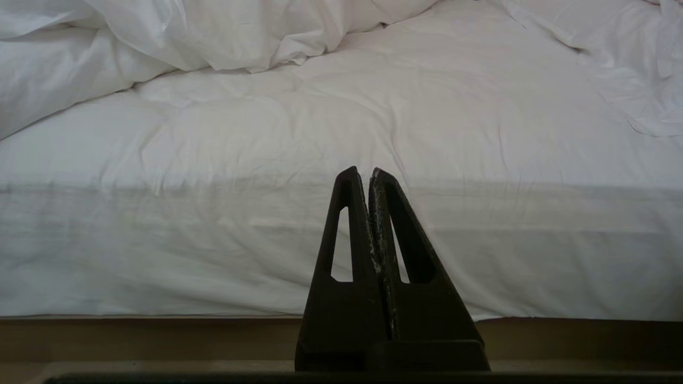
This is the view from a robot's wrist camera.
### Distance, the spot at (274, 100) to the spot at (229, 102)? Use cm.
It's about 6.7 centimeters.

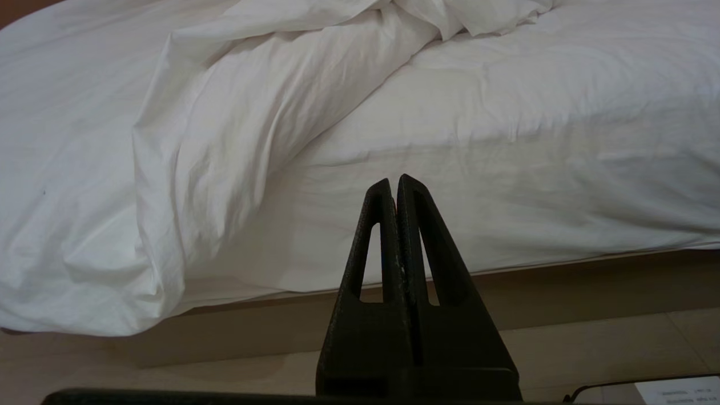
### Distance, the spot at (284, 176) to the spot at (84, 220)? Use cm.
It's about 22.9 centimeters.

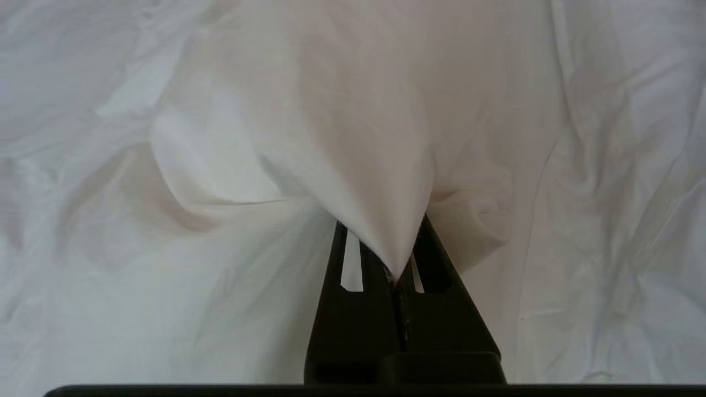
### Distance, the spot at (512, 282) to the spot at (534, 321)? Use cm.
It's about 4.0 centimeters.

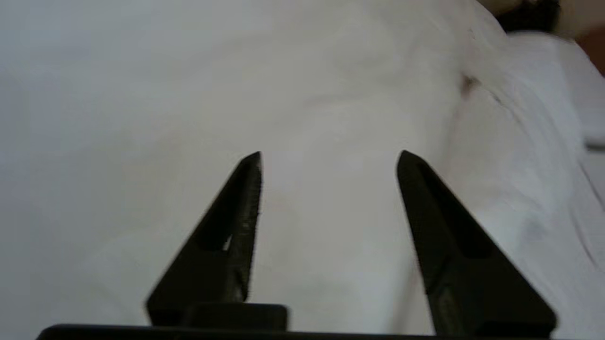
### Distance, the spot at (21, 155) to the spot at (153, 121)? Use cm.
It's about 9.3 centimeters.

